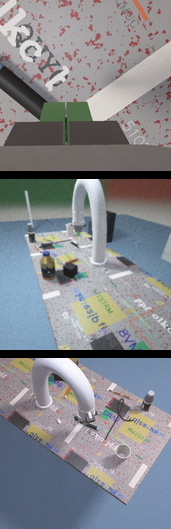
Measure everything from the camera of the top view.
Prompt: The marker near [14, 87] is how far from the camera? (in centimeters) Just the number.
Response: 17.9

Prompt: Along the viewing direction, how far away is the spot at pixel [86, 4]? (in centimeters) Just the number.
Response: 18.5

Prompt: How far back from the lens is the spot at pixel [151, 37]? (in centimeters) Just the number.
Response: 20.0

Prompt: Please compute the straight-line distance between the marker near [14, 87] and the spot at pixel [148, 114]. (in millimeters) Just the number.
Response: 129

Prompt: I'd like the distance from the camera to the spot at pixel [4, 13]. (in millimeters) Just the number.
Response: 178

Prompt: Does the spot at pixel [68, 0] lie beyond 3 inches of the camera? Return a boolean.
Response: True

